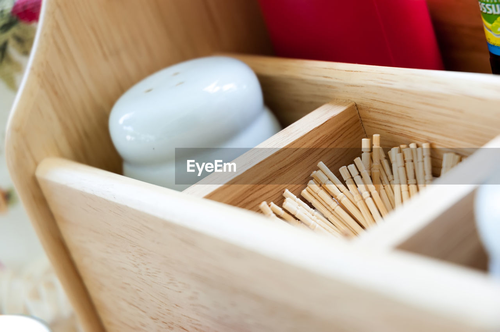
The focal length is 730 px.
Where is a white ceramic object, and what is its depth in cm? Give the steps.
Pixel: (188, 116)
Endpoints: (113, 143), (260, 89)
Span in the image = sqrt((260 - 113)**2 + (143 - 89)**2) = 157 px
Actual span ~ 5.0 cm
Distance = focal length * actual span / span in the image = 730 * 5.0 / 157 = 23.2 cm
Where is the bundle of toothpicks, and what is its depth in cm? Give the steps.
Pixel: (360, 189)
Endpoints: (274, 219), (454, 153)
Span in the image = sqrt((454 - 274)**2 + (219 - 153)**2) = 192 px
Actual span ~ 5.3 cm
Distance = focal length * actual span / span in the image = 730 * 5.3 / 192 = 20.2 cm
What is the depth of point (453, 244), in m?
0.161
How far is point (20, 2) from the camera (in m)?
0.285
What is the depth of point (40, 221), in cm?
24.8
